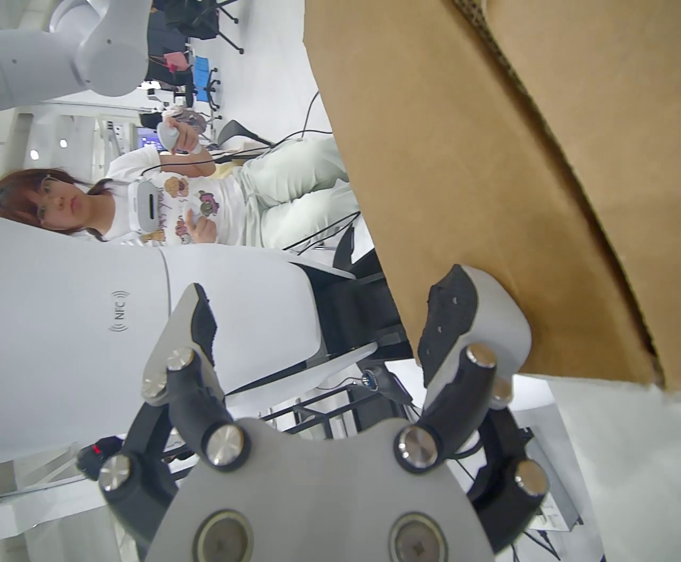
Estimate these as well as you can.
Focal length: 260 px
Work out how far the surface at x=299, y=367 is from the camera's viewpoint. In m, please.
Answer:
Somewhere near 0.364 m.
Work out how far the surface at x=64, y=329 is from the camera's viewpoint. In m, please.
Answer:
Somewhere near 0.197 m.
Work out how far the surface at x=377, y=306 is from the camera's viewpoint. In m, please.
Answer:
Somewhere near 0.662 m.
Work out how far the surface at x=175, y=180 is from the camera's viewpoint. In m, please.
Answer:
Somewhere near 0.778 m.
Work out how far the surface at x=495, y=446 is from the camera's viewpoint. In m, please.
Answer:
Somewhere near 0.067 m.
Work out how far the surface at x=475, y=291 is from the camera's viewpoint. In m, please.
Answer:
Somewhere near 0.082 m.
